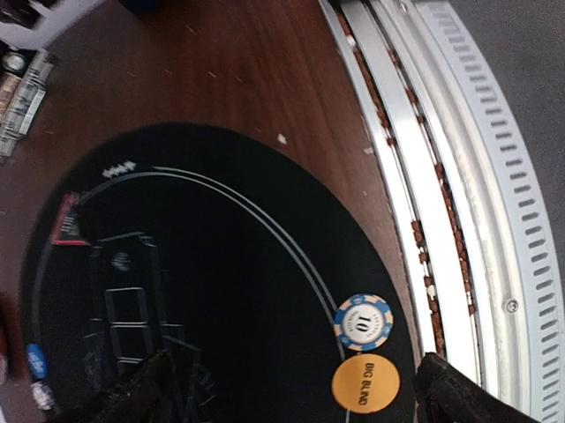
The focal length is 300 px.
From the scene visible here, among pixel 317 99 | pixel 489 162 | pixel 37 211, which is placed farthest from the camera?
pixel 37 211

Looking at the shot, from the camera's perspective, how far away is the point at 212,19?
26.9 cm

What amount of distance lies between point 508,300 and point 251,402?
8.43 inches

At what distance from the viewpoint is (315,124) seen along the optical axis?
22.6cm

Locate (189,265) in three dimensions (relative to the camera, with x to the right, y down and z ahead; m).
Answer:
(-0.083, 0.037, 0.233)

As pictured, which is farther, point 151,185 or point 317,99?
point 151,185

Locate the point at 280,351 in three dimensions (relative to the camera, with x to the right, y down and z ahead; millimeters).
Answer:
(-8, 98, 208)

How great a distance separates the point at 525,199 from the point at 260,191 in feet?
0.687

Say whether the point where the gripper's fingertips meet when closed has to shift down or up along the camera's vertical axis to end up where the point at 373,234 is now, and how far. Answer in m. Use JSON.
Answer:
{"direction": "up", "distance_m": 0.043}

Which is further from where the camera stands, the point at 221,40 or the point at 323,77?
the point at 221,40

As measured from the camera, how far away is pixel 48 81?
0.340 meters

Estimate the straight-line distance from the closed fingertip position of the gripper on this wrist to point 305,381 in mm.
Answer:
127

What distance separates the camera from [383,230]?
204 mm

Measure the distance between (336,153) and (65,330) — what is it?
1.135 feet

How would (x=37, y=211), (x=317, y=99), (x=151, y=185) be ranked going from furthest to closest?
(x=37, y=211) → (x=151, y=185) → (x=317, y=99)

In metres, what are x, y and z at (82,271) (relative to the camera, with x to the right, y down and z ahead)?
(-0.222, 0.055, 0.261)

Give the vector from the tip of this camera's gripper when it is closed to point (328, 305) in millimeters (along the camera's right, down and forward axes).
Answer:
(26, 7, 112)

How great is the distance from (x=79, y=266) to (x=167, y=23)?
0.301 meters

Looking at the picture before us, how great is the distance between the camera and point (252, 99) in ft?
0.794

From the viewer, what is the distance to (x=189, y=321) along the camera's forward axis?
226 mm

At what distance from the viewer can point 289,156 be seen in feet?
0.747

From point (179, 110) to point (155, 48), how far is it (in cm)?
11.0

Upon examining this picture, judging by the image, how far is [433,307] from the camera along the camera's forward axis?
0.192 meters

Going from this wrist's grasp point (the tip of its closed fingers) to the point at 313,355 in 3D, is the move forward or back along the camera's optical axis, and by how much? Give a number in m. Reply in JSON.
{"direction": "forward", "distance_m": 0.109}

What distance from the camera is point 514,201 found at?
0.182 meters

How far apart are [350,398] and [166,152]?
0.848 ft

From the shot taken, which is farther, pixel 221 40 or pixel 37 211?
pixel 37 211
